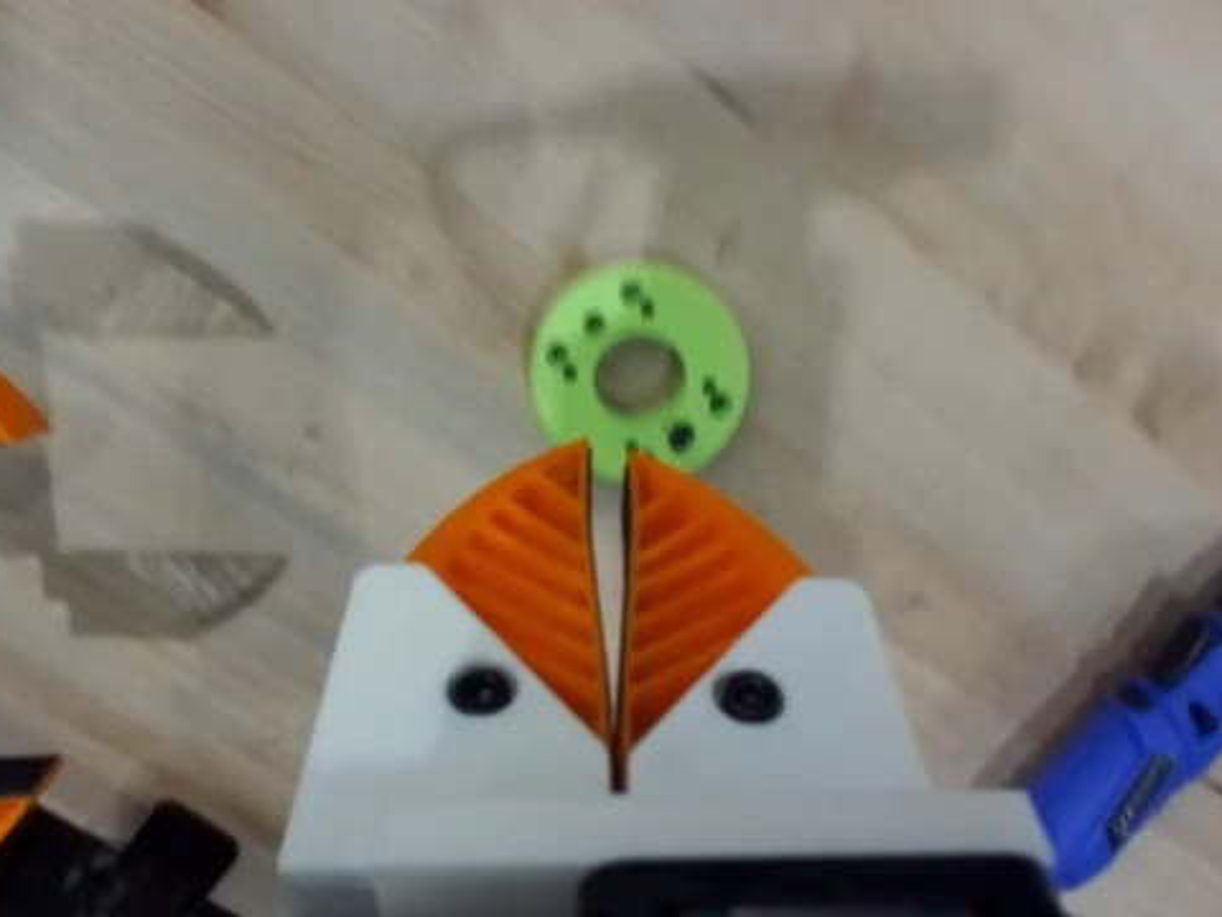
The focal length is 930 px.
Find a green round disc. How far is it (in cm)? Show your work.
Position in the image: (632, 301)
Endpoints: (530, 371), (747, 371)
Size in the image = 747 - 530 = 217 px
Real size: about 8.6 cm
Depth = focal length * real size / size in the image = 930 * 8.6 / 217 = 36.9 cm
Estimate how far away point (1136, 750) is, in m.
0.40
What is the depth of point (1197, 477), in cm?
40.3
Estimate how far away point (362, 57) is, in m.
0.35
